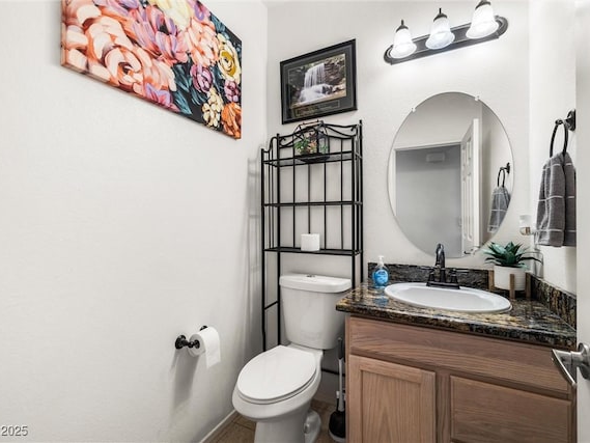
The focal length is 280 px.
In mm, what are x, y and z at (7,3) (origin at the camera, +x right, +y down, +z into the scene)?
(-820, -623, 808)

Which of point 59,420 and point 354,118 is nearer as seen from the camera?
point 59,420

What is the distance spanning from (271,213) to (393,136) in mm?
952

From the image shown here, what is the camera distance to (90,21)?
0.96m

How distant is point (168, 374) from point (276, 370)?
49cm

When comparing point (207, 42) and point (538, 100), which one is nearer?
point (538, 100)

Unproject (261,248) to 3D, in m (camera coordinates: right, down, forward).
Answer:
(-0.23, 0.19, 1.94)

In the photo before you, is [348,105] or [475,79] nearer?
[475,79]

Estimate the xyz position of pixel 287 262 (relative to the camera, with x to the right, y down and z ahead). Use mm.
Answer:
(-47, 296, 1964)

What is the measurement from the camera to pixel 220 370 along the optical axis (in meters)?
1.57

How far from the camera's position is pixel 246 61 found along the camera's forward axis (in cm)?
183

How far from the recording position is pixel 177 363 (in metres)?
1.33

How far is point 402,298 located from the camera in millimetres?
1280

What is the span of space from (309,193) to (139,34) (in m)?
1.18

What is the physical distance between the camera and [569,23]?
97 cm

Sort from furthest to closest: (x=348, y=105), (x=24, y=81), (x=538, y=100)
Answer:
1. (x=348, y=105)
2. (x=538, y=100)
3. (x=24, y=81)

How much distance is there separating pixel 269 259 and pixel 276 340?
594 mm

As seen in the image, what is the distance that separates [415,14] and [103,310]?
2.14m

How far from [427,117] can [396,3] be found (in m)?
0.72

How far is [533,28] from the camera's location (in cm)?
128

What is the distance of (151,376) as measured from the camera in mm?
1208

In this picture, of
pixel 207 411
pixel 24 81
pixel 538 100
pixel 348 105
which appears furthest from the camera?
pixel 348 105

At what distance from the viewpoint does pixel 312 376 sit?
4.28ft
